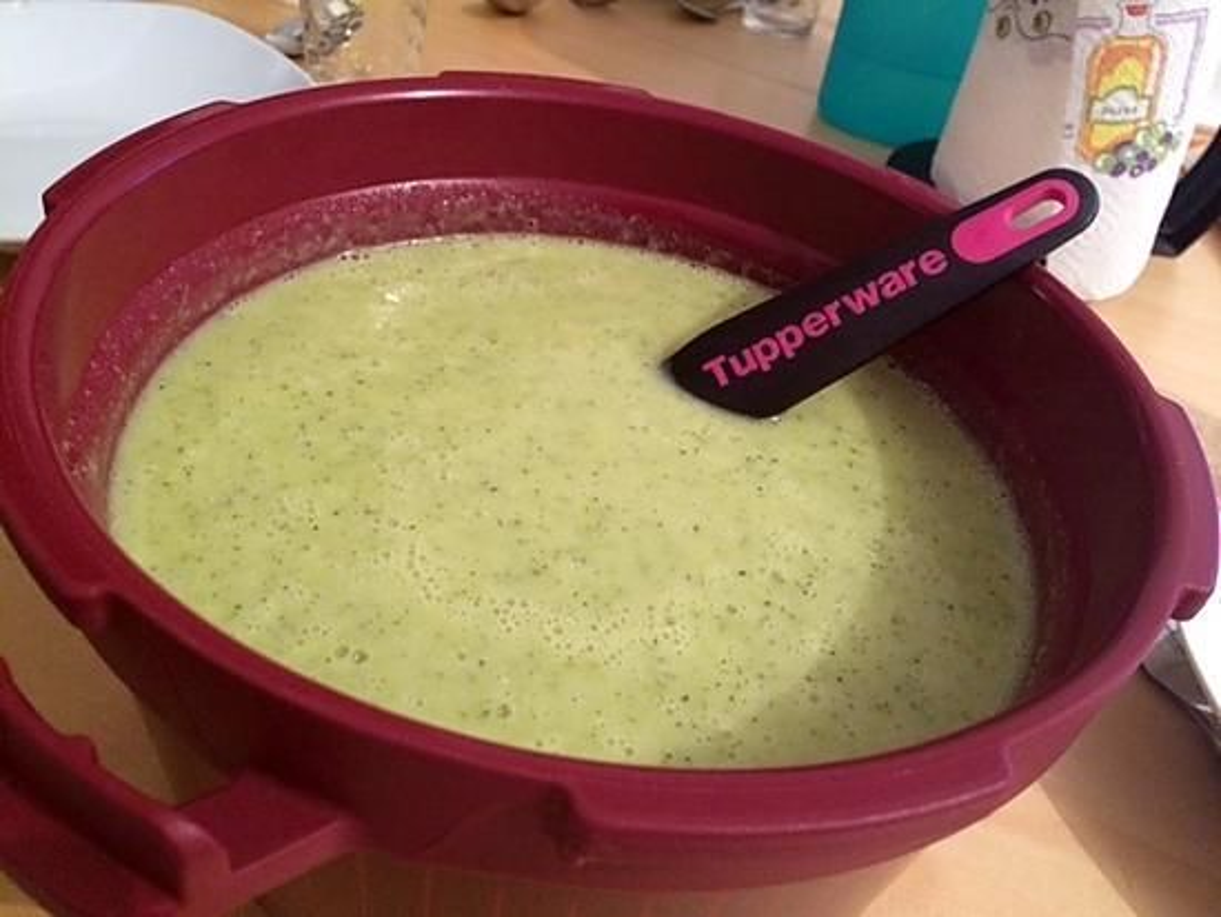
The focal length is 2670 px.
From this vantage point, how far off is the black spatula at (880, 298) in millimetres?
Maybe 590 mm.
